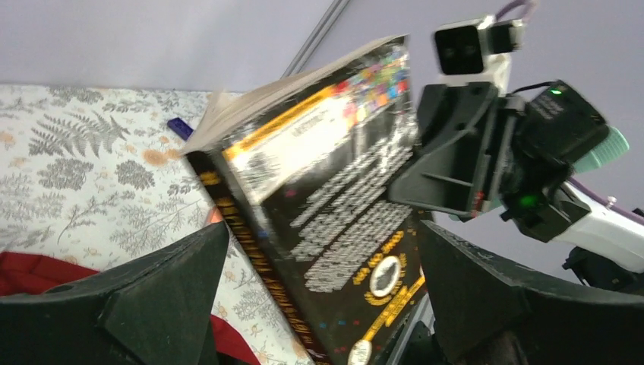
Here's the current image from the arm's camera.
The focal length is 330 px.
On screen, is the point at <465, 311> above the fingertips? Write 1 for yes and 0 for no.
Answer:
0
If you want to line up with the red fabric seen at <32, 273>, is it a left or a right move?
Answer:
left
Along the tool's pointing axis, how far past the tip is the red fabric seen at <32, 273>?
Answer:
about 54mm
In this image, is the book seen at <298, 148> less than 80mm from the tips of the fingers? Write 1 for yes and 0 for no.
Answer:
1
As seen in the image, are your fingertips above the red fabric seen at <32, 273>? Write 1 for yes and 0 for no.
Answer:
1
